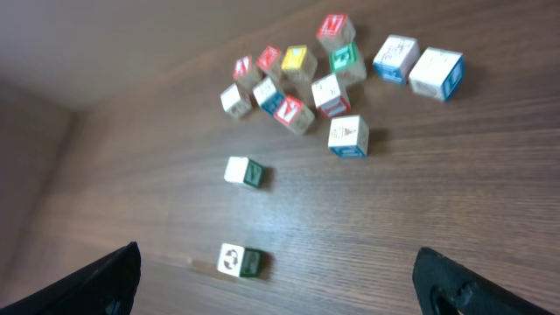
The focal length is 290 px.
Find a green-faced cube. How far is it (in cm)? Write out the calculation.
Position in the image: (346, 60)
Edges: (339, 48), (355, 82)
Apparent span = sqrt((355 - 339)^2 + (82 - 48)^2) = 38 px
True span: about 4.1 cm
Depth = focal length * true span / apparent span = 290 * 4.1 / 38 = 31.3 cm
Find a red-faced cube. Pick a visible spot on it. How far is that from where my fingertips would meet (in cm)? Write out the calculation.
Where the fingertips would meet: at (276, 261), depth: about 9.5 cm
Red-faced cube: at (337, 31), depth: about 32.6 cm
Ahead = object depth - fingertip depth = 32.6 - 9.5 = 23.1 cm
Right of the fingertips: about 6.9 cm
Down from the fingertips: about -18.0 cm
Total distance = sqrt(ahead^2 + right^2 + down^2) = sqrt(23.1^2 + 6.9^2 + (-18.0)^2) = 30.1 cm
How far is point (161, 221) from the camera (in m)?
0.435
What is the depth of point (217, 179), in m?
0.396
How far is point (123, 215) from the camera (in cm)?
50.4
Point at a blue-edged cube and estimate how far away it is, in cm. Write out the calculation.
Position in the image: (436, 73)
Edges: (414, 66), (460, 79)
Apparent span = sqrt((460 - 414)^2 + (79 - 66)^2) = 48 px
True span: about 4.1 cm
Depth = focal length * true span / apparent span = 290 * 4.1 / 48 = 24.8 cm
